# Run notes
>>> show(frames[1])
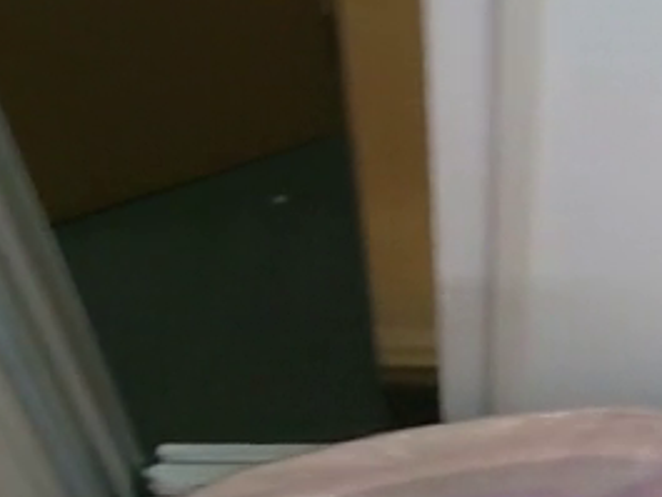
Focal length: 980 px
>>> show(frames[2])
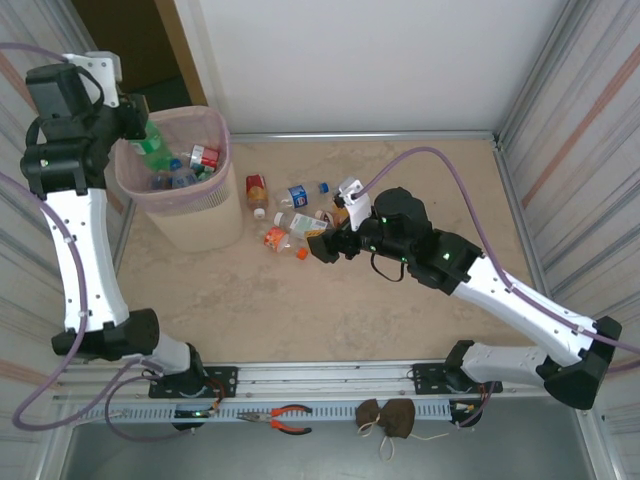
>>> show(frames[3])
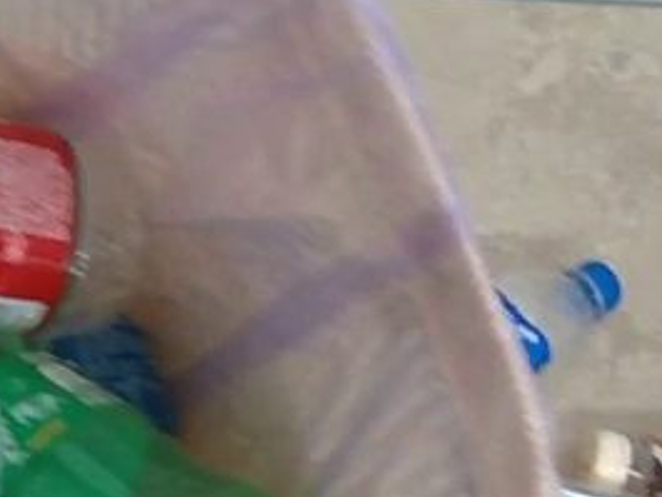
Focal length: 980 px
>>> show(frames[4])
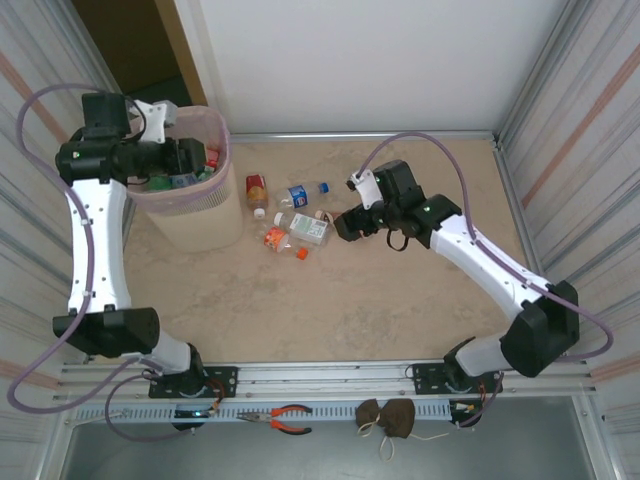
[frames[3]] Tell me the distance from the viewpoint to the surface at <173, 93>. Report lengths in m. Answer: around 0.255 meters
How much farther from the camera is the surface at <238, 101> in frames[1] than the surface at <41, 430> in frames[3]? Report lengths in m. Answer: 1.840 meters
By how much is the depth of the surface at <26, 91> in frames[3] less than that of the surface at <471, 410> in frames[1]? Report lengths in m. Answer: 0.455 meters
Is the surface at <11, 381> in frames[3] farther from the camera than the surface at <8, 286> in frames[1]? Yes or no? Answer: no
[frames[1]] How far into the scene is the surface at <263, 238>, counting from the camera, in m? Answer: around 2.055 meters
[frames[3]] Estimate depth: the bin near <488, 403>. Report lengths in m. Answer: around 0.172 meters
